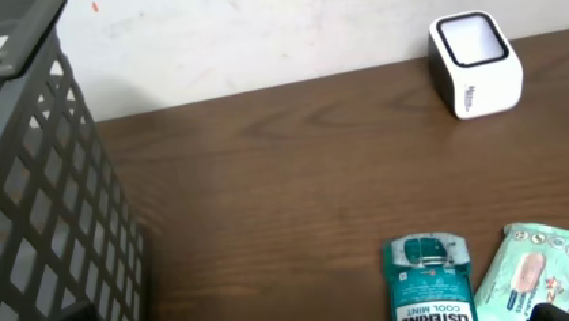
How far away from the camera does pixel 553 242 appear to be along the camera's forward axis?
36.4 cm

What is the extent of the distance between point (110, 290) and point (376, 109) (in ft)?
1.324

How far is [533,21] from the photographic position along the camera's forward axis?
64.6cm

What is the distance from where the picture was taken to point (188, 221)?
0.507m

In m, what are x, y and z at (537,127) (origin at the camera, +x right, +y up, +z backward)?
(0.305, 0.040, -0.514)

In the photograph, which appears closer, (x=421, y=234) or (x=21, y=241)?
(x=21, y=241)

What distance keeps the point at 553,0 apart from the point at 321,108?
1.245 feet

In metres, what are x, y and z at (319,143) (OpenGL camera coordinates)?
(0.046, 0.022, -0.565)

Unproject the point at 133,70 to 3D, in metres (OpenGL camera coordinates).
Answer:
(-0.215, 0.129, -0.647)

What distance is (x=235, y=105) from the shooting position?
25.99 inches

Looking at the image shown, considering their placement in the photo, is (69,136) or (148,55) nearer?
(69,136)

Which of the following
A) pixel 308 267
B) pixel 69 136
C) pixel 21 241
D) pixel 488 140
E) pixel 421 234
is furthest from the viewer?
pixel 488 140

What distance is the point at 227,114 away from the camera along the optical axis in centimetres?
64.6

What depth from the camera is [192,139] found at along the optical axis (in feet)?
2.026

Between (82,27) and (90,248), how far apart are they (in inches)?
15.88

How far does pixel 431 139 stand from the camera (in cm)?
53.2

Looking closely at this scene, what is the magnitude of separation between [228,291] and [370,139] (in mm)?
255

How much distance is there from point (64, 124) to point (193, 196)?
9.21 inches

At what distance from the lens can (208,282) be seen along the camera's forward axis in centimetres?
44.2

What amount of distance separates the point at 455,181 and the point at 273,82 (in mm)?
320

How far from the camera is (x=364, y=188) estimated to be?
494mm

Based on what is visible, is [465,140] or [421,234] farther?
[465,140]

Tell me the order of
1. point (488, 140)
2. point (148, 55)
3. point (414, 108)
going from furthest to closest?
1. point (148, 55)
2. point (414, 108)
3. point (488, 140)
